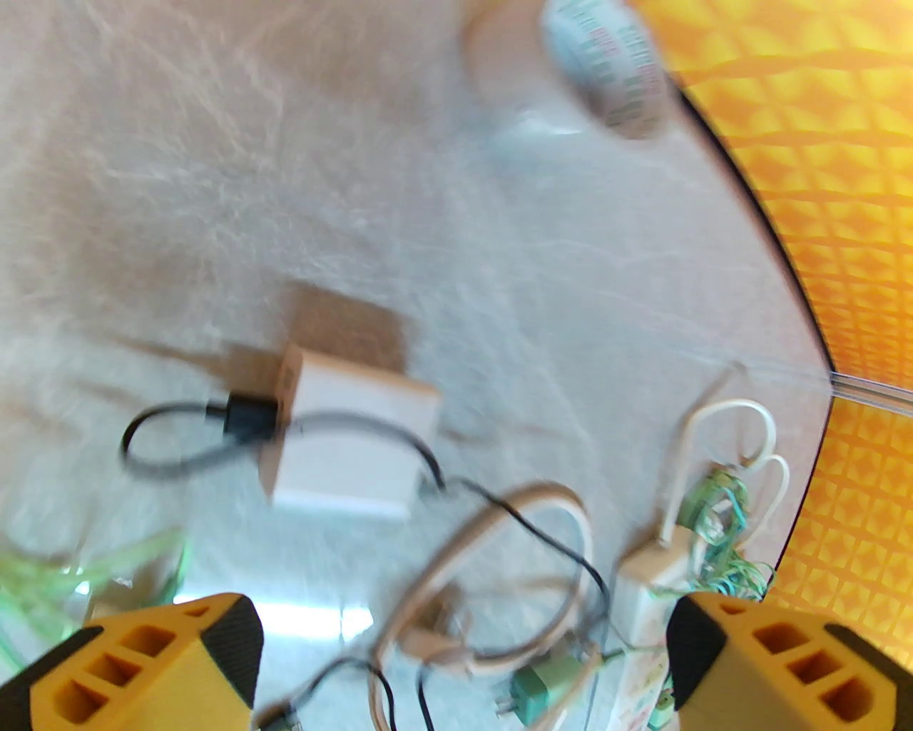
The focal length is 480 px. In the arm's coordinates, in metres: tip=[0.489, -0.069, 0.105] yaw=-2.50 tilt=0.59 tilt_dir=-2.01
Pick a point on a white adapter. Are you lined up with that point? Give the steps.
White adapter: at (347, 470)
Spot straight below the gripper: (317, 486)
Error right in the image ≈ 0.010 m
Error up in the image ≈ 0.004 m
Image right, in the arm's axes = (cos(yaw), sin(yaw)) = (cos(-2.50), sin(-2.50)) = (-0.801, -0.598)
Image up, in the arm's axes = (-sin(yaw), cos(yaw)) = (0.598, -0.801)
Move = error right × image right + error up × image up = 0.010 × (-0.801, -0.598) + 0.004 × (0.598, -0.801) = (-0.006, -0.009) m
Target = tip + move = (0.489, -0.069) + (-0.006, -0.009) = (0.483, -0.078) m
Distance to move = √((-0.006)² + (-0.009)²) = 0.011 m
Lined up (within 0.02 m)? 0.011 < 0.02, so yes
